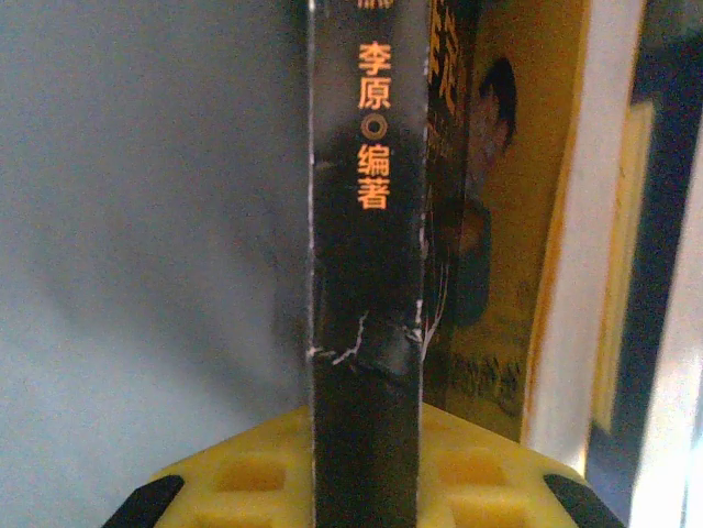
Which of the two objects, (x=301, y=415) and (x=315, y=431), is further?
(x=301, y=415)

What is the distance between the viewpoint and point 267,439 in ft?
0.24

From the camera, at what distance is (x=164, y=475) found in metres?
0.06

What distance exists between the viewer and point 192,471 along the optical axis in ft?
0.21

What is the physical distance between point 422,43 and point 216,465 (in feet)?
0.21

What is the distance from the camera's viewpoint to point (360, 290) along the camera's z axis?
0.05 meters

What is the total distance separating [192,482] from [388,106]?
57 millimetres

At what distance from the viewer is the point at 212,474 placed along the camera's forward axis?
6.4 centimetres

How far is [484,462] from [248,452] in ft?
0.12

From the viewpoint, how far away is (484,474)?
66 millimetres

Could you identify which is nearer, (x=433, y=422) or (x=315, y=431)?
(x=315, y=431)

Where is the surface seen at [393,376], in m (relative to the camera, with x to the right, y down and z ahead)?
(0.005, 0.013, 0.052)

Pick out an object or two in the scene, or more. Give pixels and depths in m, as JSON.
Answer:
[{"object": "book", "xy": [368, 220], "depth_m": 0.050}]

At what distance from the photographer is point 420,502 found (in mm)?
56

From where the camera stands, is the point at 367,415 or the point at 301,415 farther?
the point at 301,415

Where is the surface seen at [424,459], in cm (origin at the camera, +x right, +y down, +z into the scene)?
(1.1, 2.9, 6.7)

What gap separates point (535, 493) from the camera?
0.06 m
